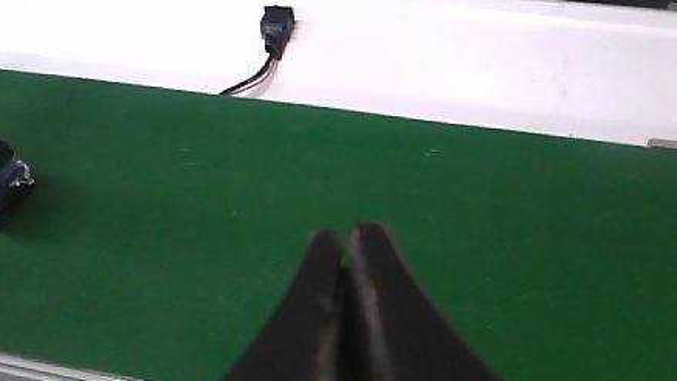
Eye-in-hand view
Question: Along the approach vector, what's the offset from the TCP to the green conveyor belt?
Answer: 15.9 cm more.

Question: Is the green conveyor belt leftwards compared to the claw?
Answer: nope

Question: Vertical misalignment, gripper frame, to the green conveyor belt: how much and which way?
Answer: Nudge it 11.5 cm down.

